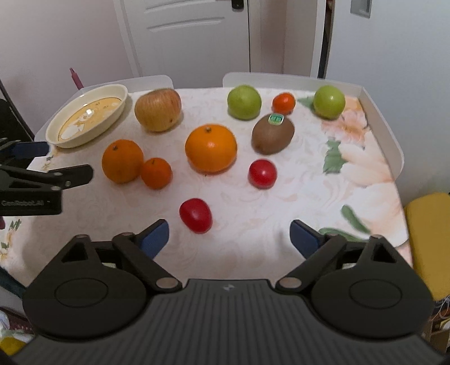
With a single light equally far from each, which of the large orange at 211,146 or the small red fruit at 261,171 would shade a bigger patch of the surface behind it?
The large orange.
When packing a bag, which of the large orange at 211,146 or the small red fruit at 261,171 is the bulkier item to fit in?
The large orange.
